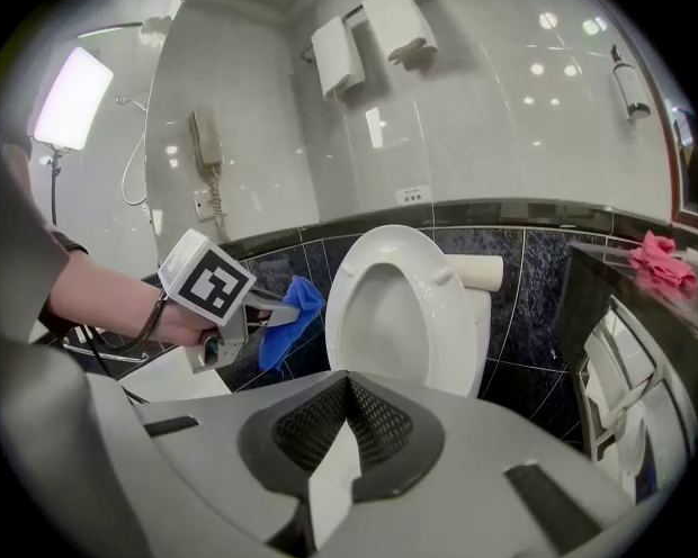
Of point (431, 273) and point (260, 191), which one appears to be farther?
point (260, 191)

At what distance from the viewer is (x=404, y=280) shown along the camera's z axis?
321 mm

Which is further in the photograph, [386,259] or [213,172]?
[213,172]

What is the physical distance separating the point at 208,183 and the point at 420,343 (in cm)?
68.1

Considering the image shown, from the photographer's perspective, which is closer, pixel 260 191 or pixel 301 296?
pixel 301 296

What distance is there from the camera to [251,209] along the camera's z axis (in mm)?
492

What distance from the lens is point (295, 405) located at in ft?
0.203

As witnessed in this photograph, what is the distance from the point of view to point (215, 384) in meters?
0.543

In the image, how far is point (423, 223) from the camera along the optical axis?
0.443 m

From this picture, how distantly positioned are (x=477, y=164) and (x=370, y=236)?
32.2 cm

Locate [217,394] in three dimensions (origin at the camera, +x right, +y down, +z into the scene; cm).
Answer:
(-52.8, 45.6, 49.3)

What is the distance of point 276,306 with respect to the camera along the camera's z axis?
0.730ft

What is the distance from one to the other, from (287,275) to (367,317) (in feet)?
1.216

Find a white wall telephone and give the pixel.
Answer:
(204, 134)

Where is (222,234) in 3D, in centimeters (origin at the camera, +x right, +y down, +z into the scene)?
(-37.4, -13.5, 43.0)

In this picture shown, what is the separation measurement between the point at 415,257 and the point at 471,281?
7.62 inches

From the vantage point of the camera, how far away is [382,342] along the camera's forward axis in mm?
373

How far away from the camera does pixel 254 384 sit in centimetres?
52.3
